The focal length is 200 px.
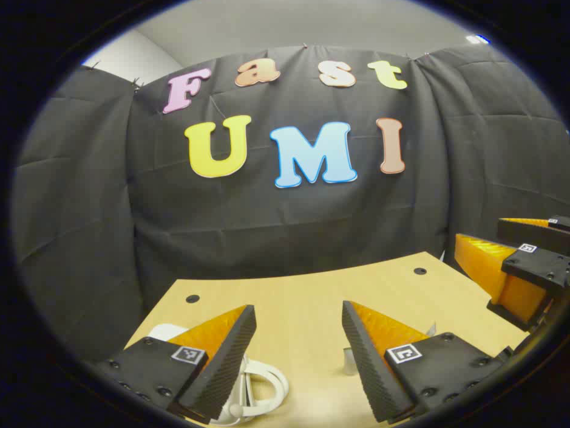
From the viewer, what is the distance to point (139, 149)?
1007mm

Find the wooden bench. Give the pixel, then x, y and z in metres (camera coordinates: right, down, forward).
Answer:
(304, 292), at (0.068, 0.326, 0.658)

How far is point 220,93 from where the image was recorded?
1.00 m

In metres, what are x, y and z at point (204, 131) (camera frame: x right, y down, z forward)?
(-0.484, -0.549, 0.983)

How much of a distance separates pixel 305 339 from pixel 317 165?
0.86m

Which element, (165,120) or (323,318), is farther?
(165,120)

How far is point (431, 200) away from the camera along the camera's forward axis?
2.869ft

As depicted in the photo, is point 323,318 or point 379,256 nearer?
point 323,318

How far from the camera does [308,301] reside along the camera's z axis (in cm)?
59.5

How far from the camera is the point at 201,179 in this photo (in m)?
0.97

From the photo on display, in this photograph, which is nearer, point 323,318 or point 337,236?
point 323,318

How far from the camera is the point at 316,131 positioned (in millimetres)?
951

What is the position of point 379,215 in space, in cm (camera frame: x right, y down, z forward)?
(48.9, 0.8, 91.9)

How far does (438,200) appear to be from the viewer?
86.9cm

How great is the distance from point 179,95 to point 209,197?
3.164 ft

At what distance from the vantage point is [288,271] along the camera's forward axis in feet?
3.11

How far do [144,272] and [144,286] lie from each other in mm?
131

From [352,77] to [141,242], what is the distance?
1.89 metres
